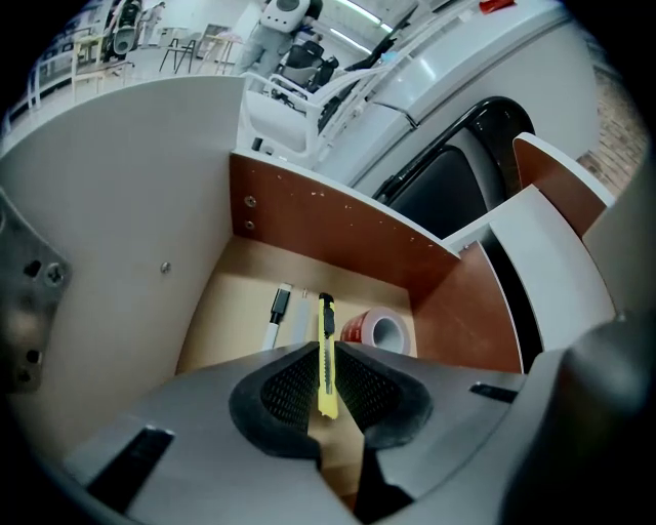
<question>Please identify which of the red tape roll @ 378,331 and the surface at 335,381 is nearest the camera.</question>
<answer>surface at 335,381</answer>
<question>Is the open drawer @ 338,241 farther from the camera than the surface at 414,220, or is it the other way around?</question>
<answer>surface at 414,220</answer>
<question>need distance the open drawer @ 338,241 to the red tape roll @ 378,331
Report lengths in cm. Leave out the unit.</question>
<answer>11.1</answer>
<question>How far back from the lens is the surface at 270,147? Report lengths in cm. Leave out the unit.</question>
<answer>60.2</answer>
<question>How far off is the surface at 362,249 from the surface at 296,300? Report lengths in cm. Leave out the unit.</question>
<answer>9.2</answer>
